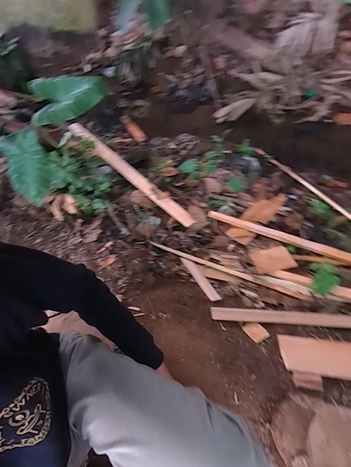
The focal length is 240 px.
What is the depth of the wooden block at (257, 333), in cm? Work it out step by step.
Edges: (246, 322), (264, 340)
Actual size ~ 8.1 cm
Size in the image = sqrt((264 - 246)**2 + (340 - 322)**2) = 25 px
Distance = focal length * actual size / size in the image = 240 * 8.1 / 25 = 77.8 cm
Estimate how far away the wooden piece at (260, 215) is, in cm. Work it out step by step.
Edges: (282, 194), (237, 242)
Actual size ~ 31.4 cm
Size in the image = sqrt((282 - 237)**2 + (242 - 194)**2) = 66 px
Distance = focal length * actual size / size in the image = 240 * 31.4 / 66 = 114.2 cm
